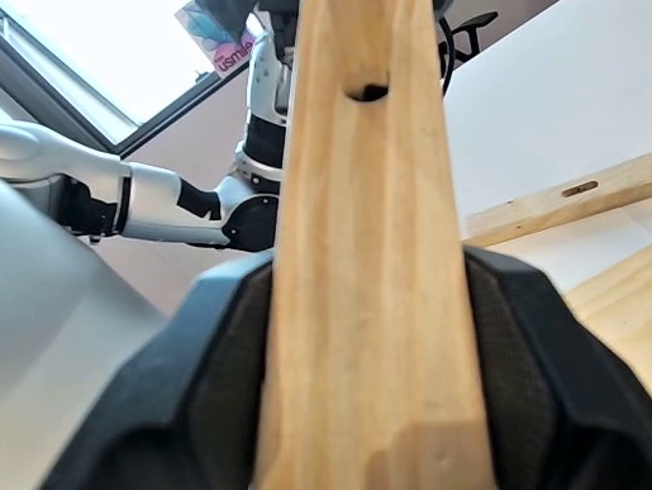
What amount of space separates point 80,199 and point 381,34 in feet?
1.135

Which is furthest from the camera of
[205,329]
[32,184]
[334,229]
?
[32,184]

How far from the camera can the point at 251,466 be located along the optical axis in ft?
0.237

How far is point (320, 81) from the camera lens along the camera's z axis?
0.098 metres

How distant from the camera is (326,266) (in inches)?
3.21

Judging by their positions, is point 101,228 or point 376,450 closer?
point 376,450

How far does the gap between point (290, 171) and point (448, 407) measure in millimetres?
61

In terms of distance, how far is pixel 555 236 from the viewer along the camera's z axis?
0.331 metres

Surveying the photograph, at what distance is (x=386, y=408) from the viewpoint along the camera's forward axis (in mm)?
69

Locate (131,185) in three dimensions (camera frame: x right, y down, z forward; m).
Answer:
(-0.181, -0.056, 0.376)

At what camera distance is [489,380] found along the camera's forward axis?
0.068 metres

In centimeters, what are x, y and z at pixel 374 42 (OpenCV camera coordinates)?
(1.2, -5.2, 9.8)

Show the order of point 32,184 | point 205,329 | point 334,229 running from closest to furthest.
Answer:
point 205,329, point 334,229, point 32,184

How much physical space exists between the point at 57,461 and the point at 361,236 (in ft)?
0.198

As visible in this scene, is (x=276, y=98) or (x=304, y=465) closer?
(x=304, y=465)

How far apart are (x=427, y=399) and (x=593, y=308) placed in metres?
0.232

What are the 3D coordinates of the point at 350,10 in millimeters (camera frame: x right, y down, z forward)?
(6, -60, 99)

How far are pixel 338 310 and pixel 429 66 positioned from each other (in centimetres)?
6.6

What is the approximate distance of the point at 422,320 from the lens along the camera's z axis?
0.074 metres

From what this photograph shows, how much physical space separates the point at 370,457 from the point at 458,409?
18 mm

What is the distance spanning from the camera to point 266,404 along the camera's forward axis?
7.3cm

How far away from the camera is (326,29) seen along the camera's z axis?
0.331ft

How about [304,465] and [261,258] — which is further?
[261,258]
